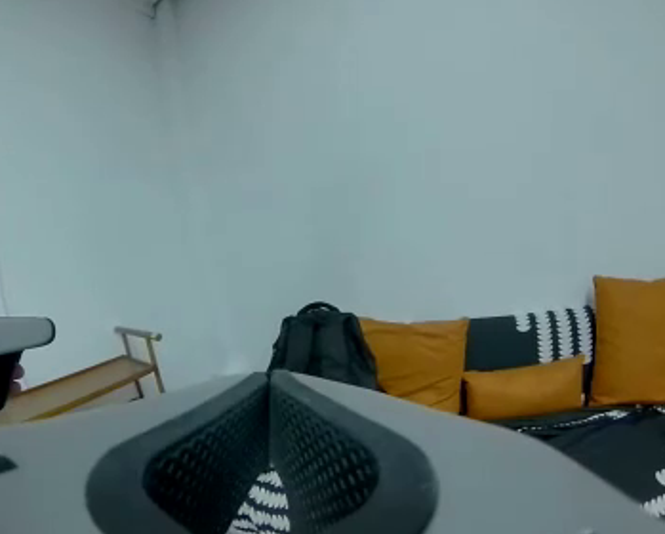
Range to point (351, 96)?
~95 cm.
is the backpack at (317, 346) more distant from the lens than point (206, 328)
No.
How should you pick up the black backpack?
Grasp it by the loop handle at the top and lift slowly, since it may be heavy.
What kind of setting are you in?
An indoor room with plain pale walls
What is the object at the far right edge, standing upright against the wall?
An orange-brown cushion
